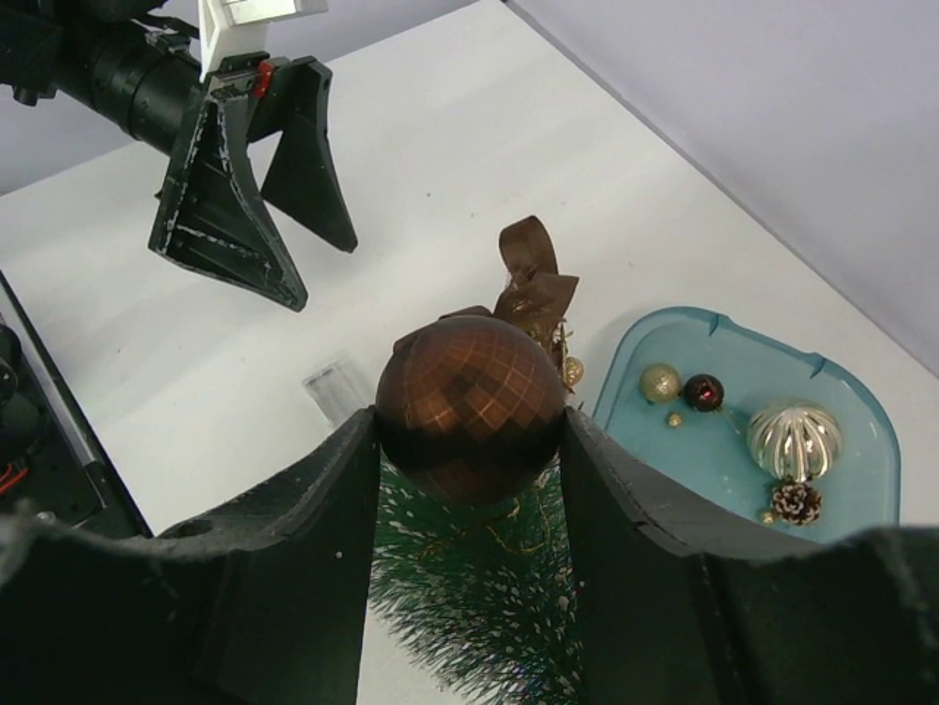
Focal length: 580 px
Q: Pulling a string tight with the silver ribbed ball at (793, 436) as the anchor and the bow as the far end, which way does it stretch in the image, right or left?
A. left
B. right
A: A. left
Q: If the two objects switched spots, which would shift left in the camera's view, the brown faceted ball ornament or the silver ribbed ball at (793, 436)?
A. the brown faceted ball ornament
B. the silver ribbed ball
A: B. the silver ribbed ball
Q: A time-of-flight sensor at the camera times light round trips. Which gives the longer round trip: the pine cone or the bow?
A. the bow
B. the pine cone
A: B. the pine cone
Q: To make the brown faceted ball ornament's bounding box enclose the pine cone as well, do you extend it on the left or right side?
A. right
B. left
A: A. right
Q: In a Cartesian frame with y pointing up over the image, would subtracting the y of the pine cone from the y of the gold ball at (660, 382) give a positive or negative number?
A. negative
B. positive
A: B. positive
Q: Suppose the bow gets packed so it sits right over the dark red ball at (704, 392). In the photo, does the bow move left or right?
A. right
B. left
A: A. right
